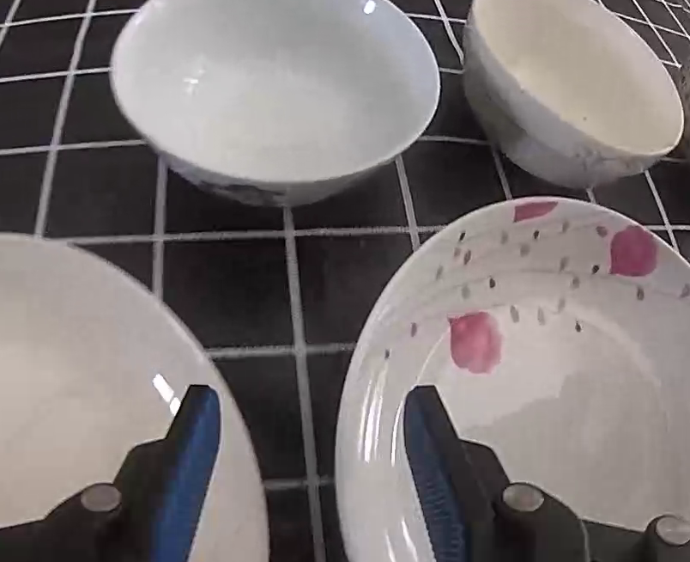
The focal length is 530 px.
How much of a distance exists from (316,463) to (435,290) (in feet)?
0.226

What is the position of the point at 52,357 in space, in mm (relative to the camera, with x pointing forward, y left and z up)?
(137, 86, -23)

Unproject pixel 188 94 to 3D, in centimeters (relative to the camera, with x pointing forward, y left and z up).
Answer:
(17.7, 5.7, 6.8)

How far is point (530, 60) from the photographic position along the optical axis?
0.223 meters

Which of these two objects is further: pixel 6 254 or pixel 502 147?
pixel 502 147

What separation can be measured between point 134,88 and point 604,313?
7.72 inches

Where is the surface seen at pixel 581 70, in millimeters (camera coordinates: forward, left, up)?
(224, -118, 101)

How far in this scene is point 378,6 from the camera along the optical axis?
0.185m

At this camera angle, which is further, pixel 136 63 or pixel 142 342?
pixel 136 63

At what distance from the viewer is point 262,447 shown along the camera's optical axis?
6.38 inches

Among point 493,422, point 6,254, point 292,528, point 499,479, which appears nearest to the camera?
point 499,479

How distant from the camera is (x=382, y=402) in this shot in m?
0.160

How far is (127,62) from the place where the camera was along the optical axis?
150 mm

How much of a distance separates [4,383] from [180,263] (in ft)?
0.248

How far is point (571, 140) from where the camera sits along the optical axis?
0.580ft

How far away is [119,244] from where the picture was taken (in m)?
0.179

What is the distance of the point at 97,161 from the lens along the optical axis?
191 mm

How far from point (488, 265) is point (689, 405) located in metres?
0.112

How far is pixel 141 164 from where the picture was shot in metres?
0.194

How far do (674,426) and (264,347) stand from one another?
17.2cm

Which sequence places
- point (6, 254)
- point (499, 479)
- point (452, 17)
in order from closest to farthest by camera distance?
point (499, 479), point (6, 254), point (452, 17)

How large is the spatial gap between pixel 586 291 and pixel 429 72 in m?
0.106
